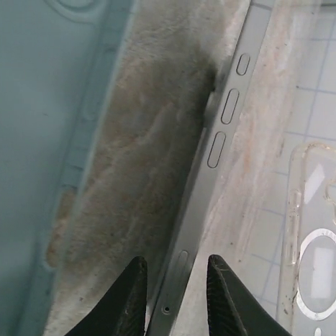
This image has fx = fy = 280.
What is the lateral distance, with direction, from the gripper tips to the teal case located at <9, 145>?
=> left: 40 millimetres
